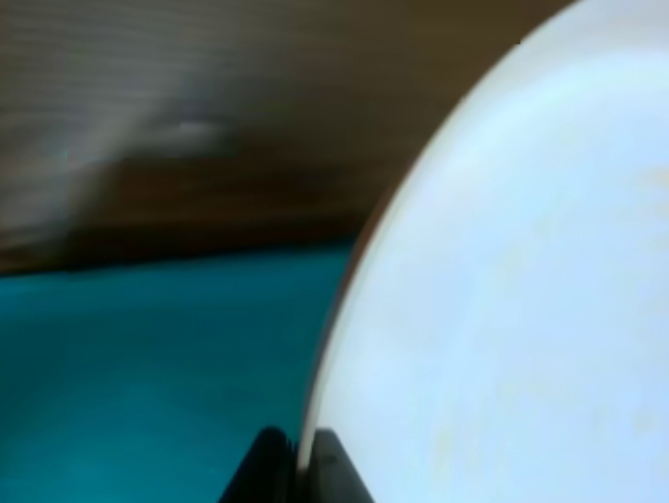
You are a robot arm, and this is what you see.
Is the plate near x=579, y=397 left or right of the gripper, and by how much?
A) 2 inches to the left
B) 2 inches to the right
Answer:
B
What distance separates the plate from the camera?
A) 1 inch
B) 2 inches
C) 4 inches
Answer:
C
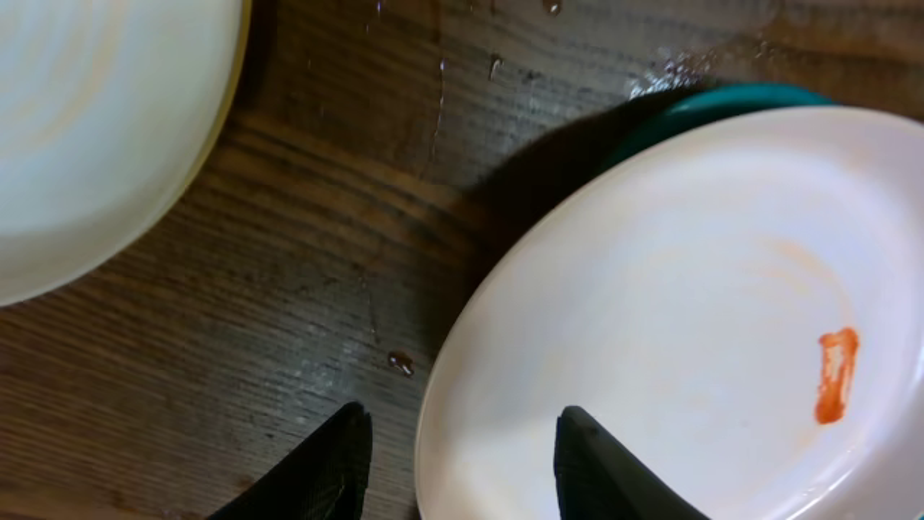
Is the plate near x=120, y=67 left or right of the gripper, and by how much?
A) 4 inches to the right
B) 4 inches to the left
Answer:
B
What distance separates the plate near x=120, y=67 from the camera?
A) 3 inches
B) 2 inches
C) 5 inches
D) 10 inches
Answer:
C
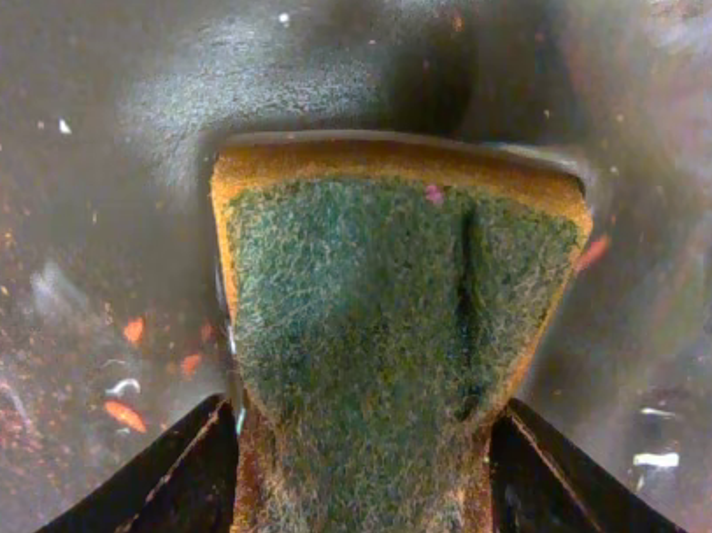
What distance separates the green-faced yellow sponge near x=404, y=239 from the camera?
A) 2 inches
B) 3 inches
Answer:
B
